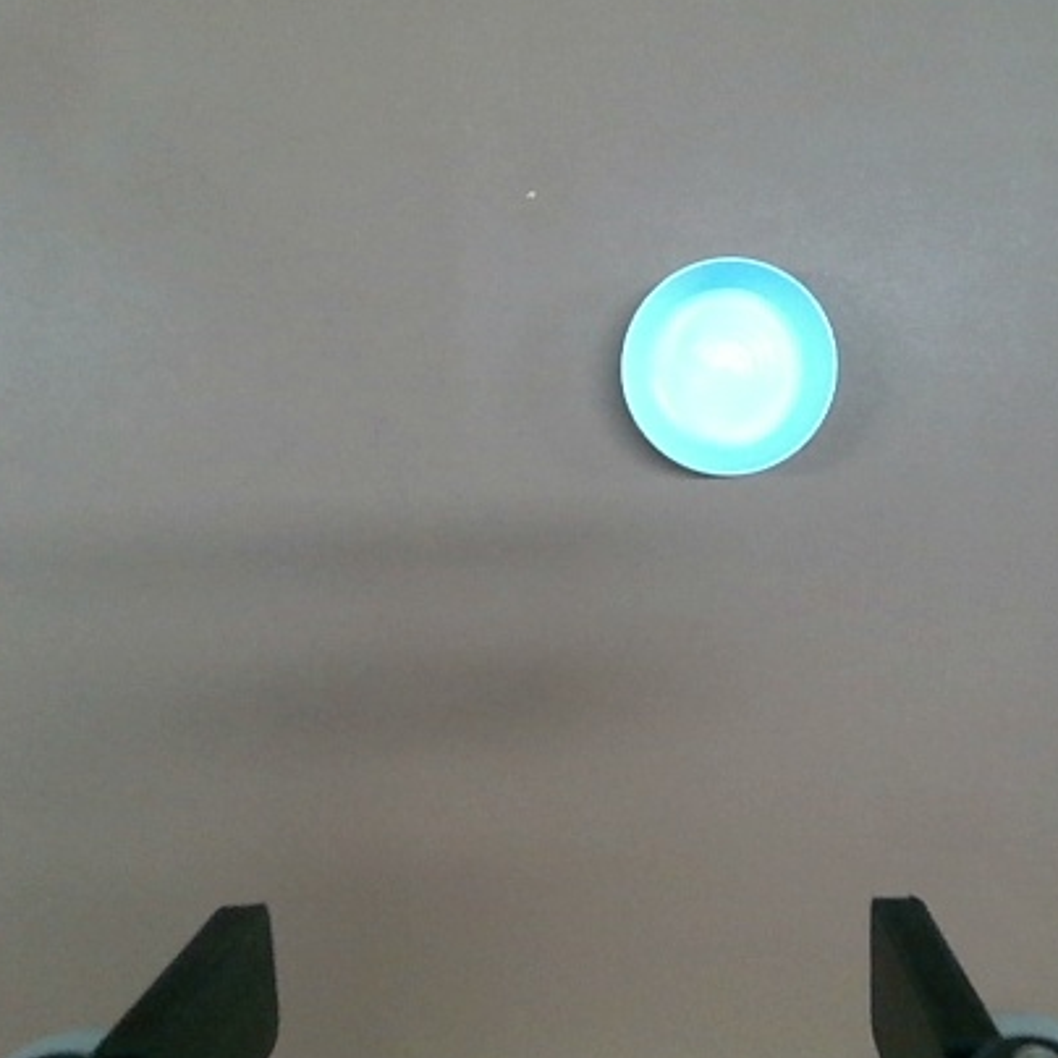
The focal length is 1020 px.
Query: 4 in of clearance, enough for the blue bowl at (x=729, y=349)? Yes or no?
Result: no
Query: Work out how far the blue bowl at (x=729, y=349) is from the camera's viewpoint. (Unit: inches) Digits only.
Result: 23.4
